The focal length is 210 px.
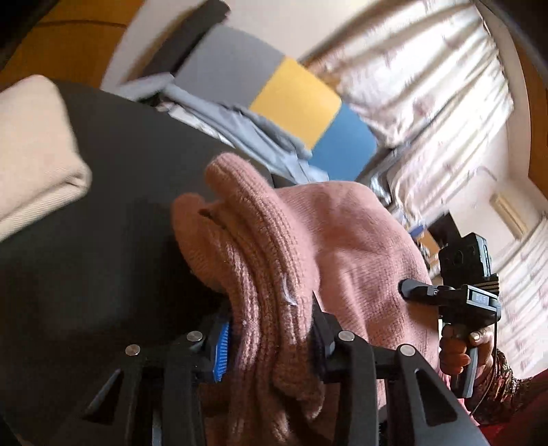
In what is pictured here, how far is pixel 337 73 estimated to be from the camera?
2.666 feet

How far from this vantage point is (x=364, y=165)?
107.1 centimetres

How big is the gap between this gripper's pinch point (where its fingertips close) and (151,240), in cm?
11.2

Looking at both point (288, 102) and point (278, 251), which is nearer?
point (278, 251)

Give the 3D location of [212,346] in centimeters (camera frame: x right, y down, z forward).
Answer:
(-2.1, 3.9, 6.9)

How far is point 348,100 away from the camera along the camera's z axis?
0.927 metres

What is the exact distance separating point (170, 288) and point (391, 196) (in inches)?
64.04

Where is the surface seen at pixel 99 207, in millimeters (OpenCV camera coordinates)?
(-151, -28, 141)

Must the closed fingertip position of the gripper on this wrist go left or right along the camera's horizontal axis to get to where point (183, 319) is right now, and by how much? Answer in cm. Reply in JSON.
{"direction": "left", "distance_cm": 6.3}

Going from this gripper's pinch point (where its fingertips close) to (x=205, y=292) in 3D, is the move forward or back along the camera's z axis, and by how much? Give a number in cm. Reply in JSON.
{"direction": "forward", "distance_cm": 3.5}

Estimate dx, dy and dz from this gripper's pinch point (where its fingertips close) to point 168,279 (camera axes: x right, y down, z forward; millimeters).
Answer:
(-80, -4, 21)

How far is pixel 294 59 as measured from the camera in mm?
692

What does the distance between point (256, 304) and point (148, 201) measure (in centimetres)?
16.4

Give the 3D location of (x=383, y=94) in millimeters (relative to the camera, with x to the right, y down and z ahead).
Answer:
(654, -833, 869)

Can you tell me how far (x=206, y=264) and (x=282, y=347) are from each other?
0.194 feet

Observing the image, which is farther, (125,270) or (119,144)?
(119,144)

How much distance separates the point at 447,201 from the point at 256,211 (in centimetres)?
222.6

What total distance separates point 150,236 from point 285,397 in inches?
6.28

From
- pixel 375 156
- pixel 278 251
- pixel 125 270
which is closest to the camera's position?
pixel 278 251

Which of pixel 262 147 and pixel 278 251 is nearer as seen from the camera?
pixel 278 251

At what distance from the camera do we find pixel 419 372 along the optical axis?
5.0 centimetres

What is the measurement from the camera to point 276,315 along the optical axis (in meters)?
0.087

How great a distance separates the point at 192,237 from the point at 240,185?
0.143ft

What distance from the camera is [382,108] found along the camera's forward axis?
94.6 cm

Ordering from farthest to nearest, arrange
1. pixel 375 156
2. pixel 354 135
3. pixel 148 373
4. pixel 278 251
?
pixel 375 156
pixel 354 135
pixel 278 251
pixel 148 373

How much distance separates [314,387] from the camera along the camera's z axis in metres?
0.071

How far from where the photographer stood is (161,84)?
1.770 feet
